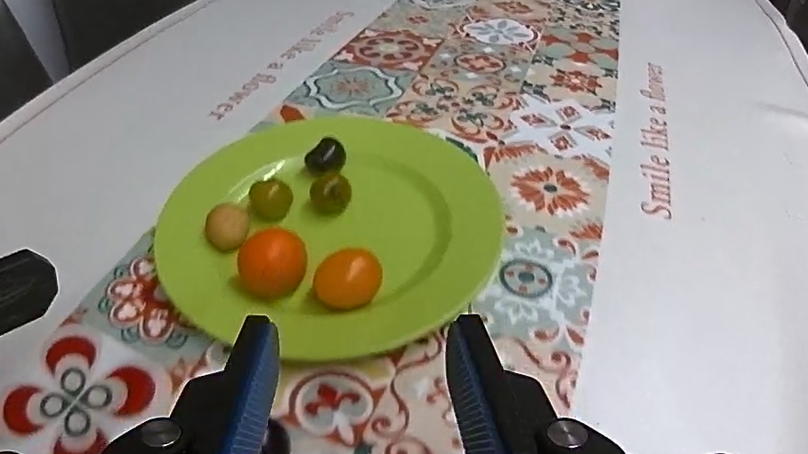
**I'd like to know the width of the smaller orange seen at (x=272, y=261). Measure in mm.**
38

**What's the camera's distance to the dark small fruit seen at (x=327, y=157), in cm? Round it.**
39

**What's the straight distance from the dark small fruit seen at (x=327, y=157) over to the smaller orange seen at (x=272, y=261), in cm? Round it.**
12

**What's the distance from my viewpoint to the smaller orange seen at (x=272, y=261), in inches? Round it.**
11

